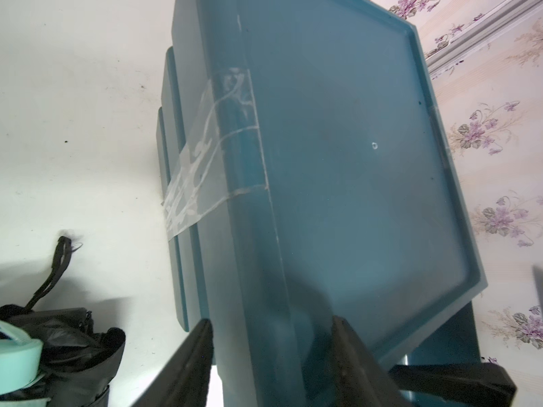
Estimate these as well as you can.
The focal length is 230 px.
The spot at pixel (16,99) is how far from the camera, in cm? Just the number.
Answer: 23.7
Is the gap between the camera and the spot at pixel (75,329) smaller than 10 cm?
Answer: No.
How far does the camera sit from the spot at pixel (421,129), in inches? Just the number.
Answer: 6.7
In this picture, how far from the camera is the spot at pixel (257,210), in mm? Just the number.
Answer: 79
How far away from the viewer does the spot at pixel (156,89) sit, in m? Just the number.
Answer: 0.307
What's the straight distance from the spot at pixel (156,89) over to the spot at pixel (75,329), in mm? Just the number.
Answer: 266
